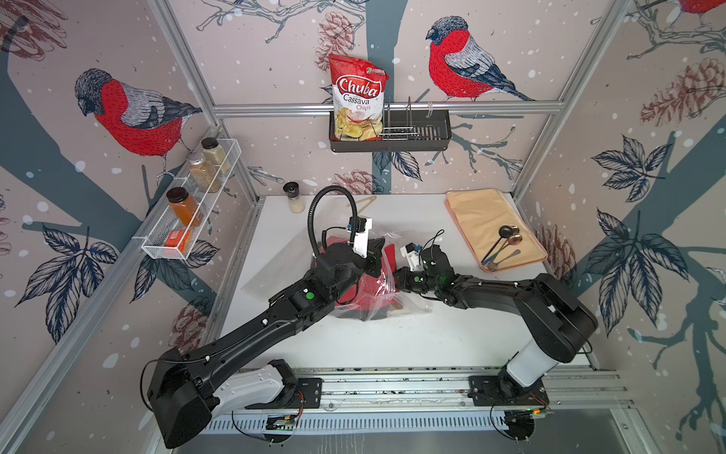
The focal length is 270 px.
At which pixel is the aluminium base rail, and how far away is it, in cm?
(456, 402), 73.9 cm
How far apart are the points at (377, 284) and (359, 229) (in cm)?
22.8
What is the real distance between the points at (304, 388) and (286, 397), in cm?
9.7
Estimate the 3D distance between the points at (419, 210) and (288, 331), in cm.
81.6
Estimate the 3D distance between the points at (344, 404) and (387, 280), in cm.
34.8
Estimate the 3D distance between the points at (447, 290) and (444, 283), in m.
0.03
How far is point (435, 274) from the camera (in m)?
0.72
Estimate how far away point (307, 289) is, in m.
0.55
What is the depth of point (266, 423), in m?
0.71
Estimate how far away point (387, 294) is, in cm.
74.8
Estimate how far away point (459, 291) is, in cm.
66.3
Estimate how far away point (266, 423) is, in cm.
71.0
